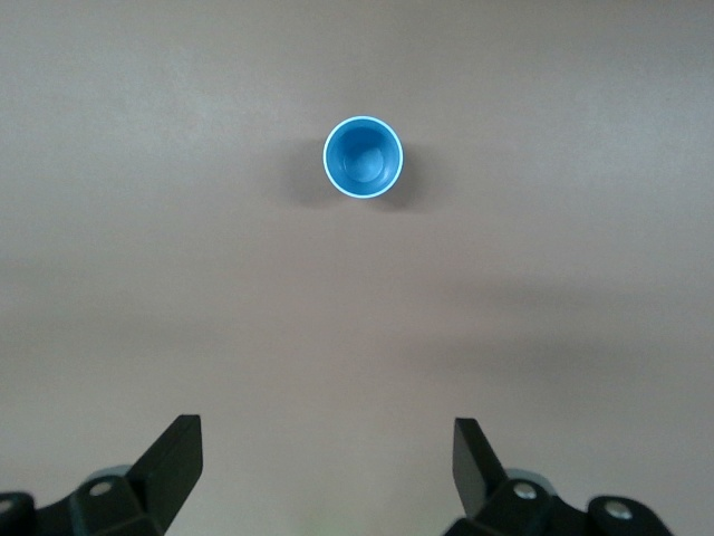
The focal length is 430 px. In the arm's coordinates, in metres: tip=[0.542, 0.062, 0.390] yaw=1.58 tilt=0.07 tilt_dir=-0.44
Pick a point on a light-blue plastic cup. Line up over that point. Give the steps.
Light-blue plastic cup: at (363, 158)
Where the gripper would land: (357, 263)
Error right in the picture ≈ 0.008 m
Error up in the picture ≈ 0.129 m
Picture right, in the arm's axes = (cos(yaw), sin(yaw)) = (cos(1.58), sin(1.58)) = (-0.009, 1.000)
Picture up, in the arm's axes = (-sin(yaw), cos(yaw)) = (-1.000, -0.009)
Move = error right × picture right + error up × picture up = 0.008 × (-0.009, 1.000) + 0.129 × (-1.000, -0.009) = (-0.129, 0.007) m
New position = tip + move = (0.542, 0.062) + (-0.129, 0.007) = (0.413, 0.069) m
Distance to move = √((-0.129)² + 0.007²) = 0.129 m
Already lined up (within 0.02 m)? 0.129 ≥ 0.02, so no
